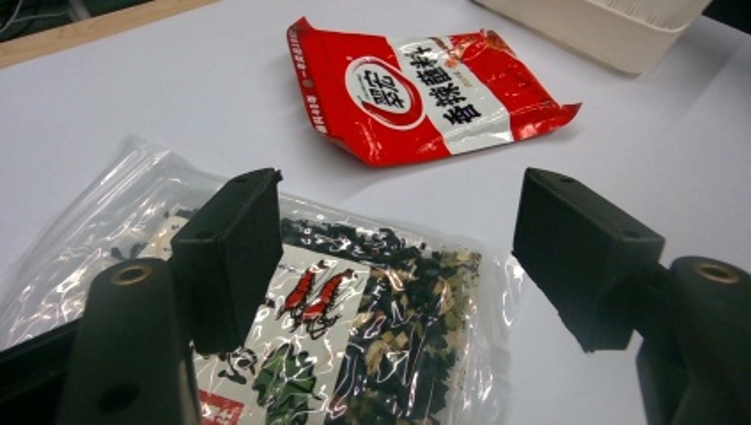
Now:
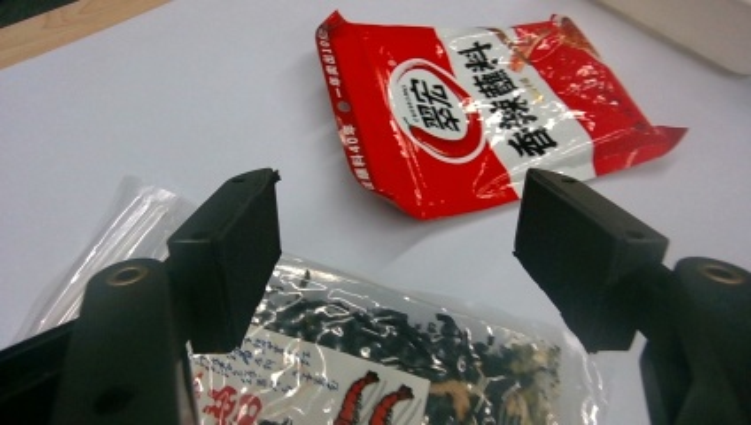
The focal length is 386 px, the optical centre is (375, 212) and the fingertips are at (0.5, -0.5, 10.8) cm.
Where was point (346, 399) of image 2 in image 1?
[302, 278]
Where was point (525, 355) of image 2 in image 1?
[451, 256]
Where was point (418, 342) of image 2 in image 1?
[363, 245]
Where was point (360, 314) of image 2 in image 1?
[317, 226]
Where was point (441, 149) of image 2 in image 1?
[389, 119]
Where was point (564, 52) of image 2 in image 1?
[488, 53]
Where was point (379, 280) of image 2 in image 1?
[337, 206]
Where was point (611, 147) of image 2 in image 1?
[525, 118]
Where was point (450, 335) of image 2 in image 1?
[390, 241]
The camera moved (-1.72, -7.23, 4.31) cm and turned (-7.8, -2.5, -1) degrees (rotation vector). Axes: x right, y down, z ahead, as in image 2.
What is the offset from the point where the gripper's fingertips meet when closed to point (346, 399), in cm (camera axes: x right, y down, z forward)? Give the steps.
In image 1: (302, 278)
Lens distortion: small
Without the rotation = (302, 278) rotated by (7.8, 2.5, 1) degrees = (320, 223)
Shift in y = 223 - 399 = -176 px
Pixels from centre = 223 - 212 = 11 px
Depth = (focal length * move down - pixels from centre * move ahead) / shift = (386 * (-7.23) - 11 * 4.31) / (-176) = (-2790.78 - 47.41) / (-176) = -2838.19 / (-176) = 16.1 cm
Right of the camera = (x - centre x) * depth / focal length = (346 - 375) * 16.1 / 386 = -1.2 cm
Down from the camera = (y - centre y) * depth / focal length = (399 - 212) * 16.1 / 386 = 7.8 cm
From the fingertips = (right, down, depth) - fingertips = (-1.2, 7.8, 16.1) - (0.5, -0.5, 10.8) = (-1.7, 8.3, 5.3) cm
Between the fingers? no
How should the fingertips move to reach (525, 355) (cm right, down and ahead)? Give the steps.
In image 1: (451, 256)
Lens distortion: small
Without the rotation = (451, 256) rotated by (7.8, 2.5, 1) degrees = (468, 205)
Shift in y = 205 - 355 = -150 px
Pixels from centre = 205 - 212 = -7 px
Depth = (focal length * move down - pixels from centre * move ahead) / shift = (386 * (-7.23) - (-7) * 4.31) / (-150) = (-2790.78 - (-30.17)) / (-150) = -2760.61 / (-150) = 18.4 cm
Right of the camera = (x - centre x) * depth / focal length = (525 - 375) * 18.4 / 386 = 7.2 cm
Down from the camera = (y - centre y) * depth / focal length = (355 - 212) * 18.4 / 386 = 6.8 cm
From the fingertips = (right, down, depth) - fingertips = (7.2, 6.8, 18.4) - (0.5, -0.5, 10.8) = (6.7, 7.3, 7.6) cm
Between the fingers? no
